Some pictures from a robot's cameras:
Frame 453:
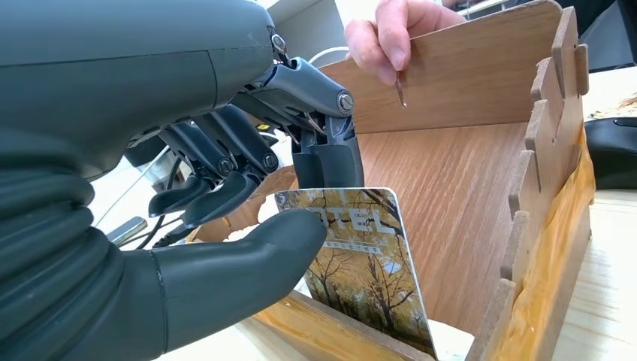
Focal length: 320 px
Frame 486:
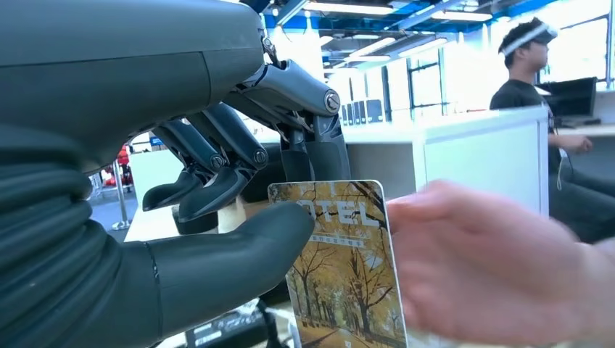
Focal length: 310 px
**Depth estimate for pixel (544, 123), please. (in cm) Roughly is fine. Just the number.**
37

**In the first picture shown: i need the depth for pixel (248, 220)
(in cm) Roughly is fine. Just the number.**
26

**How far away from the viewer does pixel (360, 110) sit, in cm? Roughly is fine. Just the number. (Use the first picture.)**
26

